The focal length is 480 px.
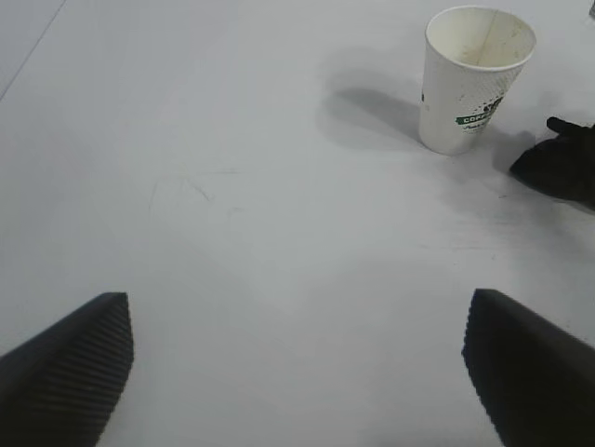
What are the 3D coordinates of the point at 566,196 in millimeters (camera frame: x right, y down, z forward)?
(216, -12, 397)

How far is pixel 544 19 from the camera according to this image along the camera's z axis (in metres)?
0.546

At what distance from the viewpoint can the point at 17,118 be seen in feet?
1.547

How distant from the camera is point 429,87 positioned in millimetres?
393

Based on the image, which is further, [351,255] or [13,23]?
[13,23]

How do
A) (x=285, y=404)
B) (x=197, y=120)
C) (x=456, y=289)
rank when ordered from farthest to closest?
(x=197, y=120) > (x=456, y=289) > (x=285, y=404)

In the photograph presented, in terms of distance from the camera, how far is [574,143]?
0.380 m

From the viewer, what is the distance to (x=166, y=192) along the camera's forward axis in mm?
421

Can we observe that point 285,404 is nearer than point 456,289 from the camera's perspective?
Yes

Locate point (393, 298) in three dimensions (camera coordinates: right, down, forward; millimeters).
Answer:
(68, 67, 364)

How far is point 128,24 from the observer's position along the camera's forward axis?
0.553m

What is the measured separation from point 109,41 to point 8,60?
0.335 feet

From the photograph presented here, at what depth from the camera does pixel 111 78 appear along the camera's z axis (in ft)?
1.649

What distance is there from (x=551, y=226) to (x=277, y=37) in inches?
13.43

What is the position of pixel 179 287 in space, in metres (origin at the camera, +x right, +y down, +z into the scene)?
(-0.095, 0.059, 0.371)

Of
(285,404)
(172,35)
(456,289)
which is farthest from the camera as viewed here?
(172,35)

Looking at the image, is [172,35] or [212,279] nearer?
[212,279]

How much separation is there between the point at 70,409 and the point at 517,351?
0.295 feet

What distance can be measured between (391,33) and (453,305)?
0.324 m

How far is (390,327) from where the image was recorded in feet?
1.154

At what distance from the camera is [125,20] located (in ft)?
1.824

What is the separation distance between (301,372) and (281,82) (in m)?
0.295

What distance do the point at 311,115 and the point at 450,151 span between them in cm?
13.5
